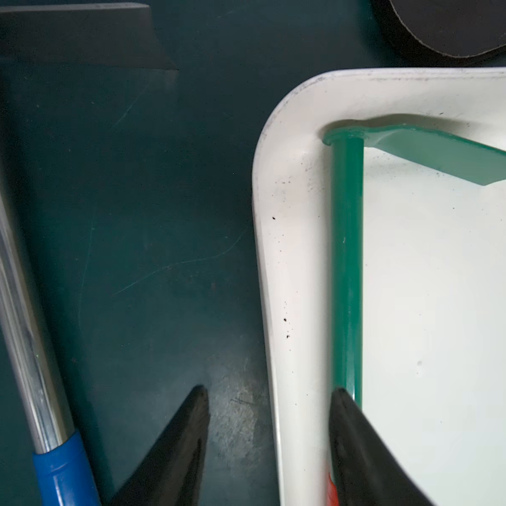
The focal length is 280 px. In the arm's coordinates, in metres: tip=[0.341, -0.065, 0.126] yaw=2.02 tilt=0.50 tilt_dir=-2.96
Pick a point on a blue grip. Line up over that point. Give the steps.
Blue grip: pixel (68, 477)
Where the gripper would land: (247, 320)
Gap right in the image ≈ -0.112 m
Gap up in the image ≈ -0.083 m
Image right, in the arm's axes = (cos(yaw), sin(yaw)) = (cos(2.02), sin(2.02)) = (-0.434, 0.901)
Image up, in the arm's axes = (-sin(yaw), cos(yaw)) = (-0.901, -0.434)
Move = gap right × image right + gap up × image up = -0.112 × (-0.434, 0.901) + (-0.083) × (-0.901, -0.434) = (0.123, -0.065) m
Goal = tip + move = (0.341, -0.065) + (0.123, -0.065) = (0.464, -0.130) m
Length of the move = √(0.123² + (-0.065)²) = 0.139 m
Already lined up (within 0.02 m)? 0.139 ≥ 0.02, so no
